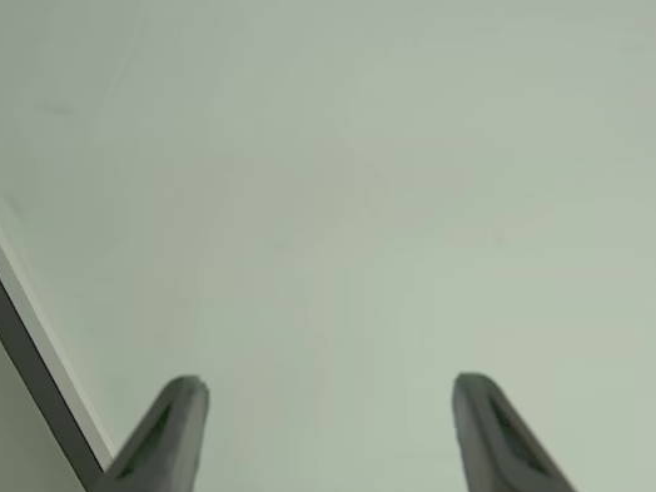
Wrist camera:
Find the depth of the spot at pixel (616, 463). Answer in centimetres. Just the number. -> 76.3
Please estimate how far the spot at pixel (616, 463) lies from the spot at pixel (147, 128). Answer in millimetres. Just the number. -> 704
